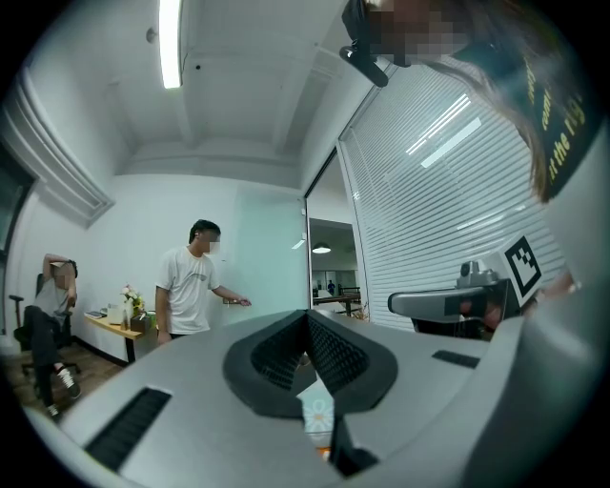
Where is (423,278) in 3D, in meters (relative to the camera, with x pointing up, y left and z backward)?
(-0.148, -0.482, -0.477)

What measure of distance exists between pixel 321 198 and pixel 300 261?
1197mm

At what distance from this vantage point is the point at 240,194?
5.519ft

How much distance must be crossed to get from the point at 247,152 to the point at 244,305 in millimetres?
2320

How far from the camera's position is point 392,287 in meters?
0.608

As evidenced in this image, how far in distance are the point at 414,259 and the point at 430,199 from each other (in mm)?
265

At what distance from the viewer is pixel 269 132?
2040mm

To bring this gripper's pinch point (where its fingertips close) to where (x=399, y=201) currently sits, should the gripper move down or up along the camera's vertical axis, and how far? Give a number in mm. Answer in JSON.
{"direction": "up", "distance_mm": 255}

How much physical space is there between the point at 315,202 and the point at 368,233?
1561 mm

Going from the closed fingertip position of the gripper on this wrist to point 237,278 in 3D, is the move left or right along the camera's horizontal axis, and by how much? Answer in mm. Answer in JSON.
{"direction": "left", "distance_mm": 720}

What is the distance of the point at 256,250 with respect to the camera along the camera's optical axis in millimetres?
1559

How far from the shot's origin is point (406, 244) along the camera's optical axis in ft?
1.881

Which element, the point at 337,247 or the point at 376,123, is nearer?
the point at 376,123

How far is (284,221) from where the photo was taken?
68.85 inches

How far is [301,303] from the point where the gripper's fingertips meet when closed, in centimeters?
153.8

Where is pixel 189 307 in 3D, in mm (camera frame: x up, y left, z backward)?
(-483, 859, -844)

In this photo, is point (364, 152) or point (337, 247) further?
point (337, 247)

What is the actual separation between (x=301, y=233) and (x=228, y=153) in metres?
1.807

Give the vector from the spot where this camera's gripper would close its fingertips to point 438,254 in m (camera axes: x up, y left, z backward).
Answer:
(0.009, -0.505, -0.323)

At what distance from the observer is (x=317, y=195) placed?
2.282 meters

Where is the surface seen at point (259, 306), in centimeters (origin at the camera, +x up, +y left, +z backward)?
(-67.4, 47.5, -140.2)

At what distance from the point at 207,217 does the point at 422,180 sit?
6.341 ft

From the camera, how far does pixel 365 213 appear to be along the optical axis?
2.718 ft

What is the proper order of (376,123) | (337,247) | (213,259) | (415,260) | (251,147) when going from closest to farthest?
(415,260), (376,123), (213,259), (251,147), (337,247)

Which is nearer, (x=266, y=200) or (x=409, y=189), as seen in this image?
(x=409, y=189)

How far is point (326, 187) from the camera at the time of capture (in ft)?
7.914

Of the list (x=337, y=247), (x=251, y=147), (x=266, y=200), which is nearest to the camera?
(x=266, y=200)
